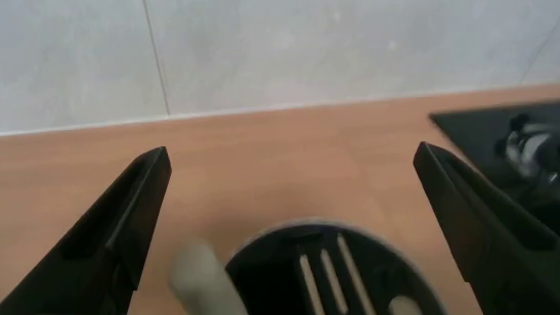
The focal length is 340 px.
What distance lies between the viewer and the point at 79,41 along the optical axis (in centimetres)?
52.0

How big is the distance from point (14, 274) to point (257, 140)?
0.398 metres

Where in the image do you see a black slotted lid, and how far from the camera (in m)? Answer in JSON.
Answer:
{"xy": [352, 288], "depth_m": 0.194}

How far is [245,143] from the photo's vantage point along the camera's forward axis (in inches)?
23.33

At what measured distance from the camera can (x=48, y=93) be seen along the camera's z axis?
0.563m

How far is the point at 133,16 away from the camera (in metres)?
0.517

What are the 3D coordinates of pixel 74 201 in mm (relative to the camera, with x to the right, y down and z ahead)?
(-294, 63, 456)

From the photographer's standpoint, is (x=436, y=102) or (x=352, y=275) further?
(x=436, y=102)

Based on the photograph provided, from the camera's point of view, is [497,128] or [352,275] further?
[497,128]

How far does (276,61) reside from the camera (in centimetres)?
63.5

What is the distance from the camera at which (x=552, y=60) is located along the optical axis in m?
0.841

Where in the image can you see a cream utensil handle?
[205, 288]

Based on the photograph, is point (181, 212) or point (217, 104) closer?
point (181, 212)

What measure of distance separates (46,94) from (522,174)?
862mm

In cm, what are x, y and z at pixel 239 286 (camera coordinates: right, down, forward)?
(-2.4, 7.6, 19.1)

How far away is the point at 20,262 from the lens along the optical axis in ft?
1.246

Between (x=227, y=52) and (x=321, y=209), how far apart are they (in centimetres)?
32.6

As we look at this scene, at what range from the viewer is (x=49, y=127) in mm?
600

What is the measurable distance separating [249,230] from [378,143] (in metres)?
0.324
